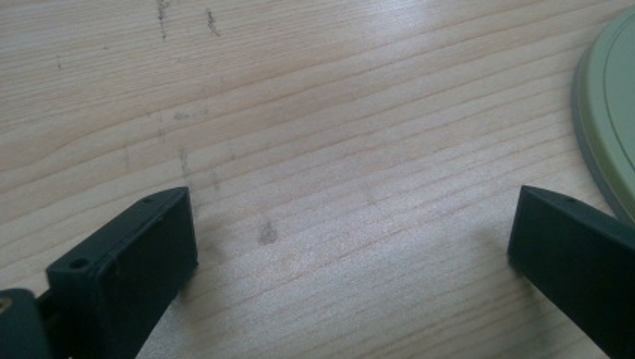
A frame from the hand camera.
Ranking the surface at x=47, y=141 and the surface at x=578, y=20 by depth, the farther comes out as the surface at x=578, y=20.
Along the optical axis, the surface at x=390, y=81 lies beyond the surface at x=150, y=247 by 60mm.
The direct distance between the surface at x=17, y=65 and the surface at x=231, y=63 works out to 88mm.
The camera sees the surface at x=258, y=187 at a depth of 109mm.
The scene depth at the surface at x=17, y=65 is 132mm.
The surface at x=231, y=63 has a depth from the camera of 133mm.
